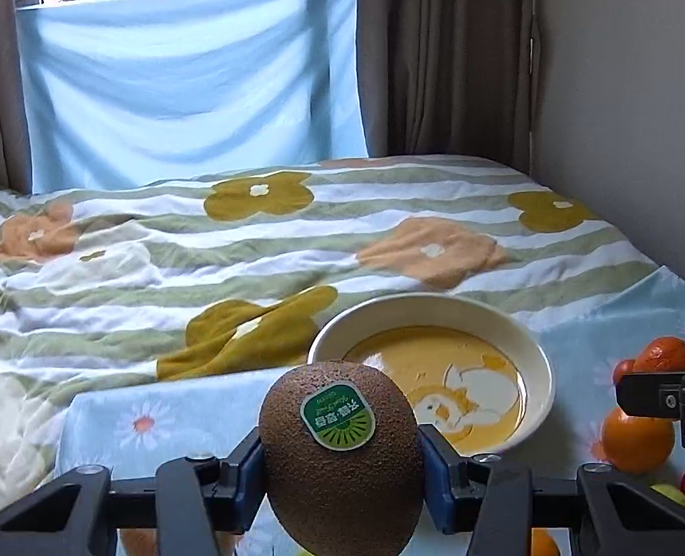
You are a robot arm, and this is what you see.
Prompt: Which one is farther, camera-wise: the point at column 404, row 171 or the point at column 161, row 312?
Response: the point at column 404, row 171

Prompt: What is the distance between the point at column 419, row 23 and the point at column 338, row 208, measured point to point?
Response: 72.1cm

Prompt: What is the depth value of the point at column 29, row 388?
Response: 67.7cm

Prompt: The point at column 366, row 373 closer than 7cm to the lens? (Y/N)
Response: N

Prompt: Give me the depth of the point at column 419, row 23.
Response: 140.2cm

